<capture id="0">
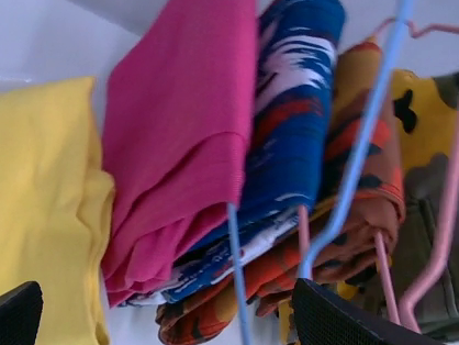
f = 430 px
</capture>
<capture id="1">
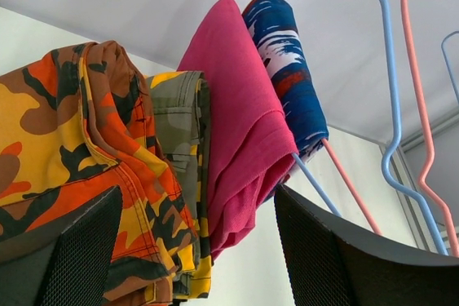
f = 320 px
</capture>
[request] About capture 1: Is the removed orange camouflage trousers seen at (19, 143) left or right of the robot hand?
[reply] Confirmed: left.
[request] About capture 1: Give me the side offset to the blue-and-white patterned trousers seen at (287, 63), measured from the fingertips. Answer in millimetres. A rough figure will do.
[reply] Should be 99 millimetres right.
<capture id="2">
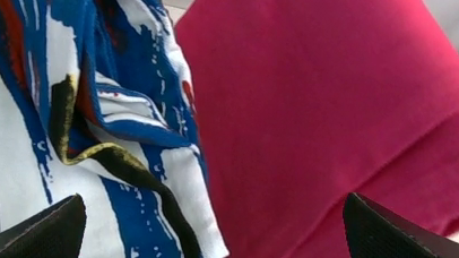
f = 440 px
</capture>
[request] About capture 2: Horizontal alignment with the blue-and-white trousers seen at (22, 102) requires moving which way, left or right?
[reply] Left, as far as I can tell.
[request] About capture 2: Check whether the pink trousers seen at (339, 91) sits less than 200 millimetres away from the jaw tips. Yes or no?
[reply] yes
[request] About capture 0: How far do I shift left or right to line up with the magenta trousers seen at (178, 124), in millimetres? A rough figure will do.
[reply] 8 millimetres right or so.
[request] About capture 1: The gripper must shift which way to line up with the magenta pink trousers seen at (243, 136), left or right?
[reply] I'd say right.
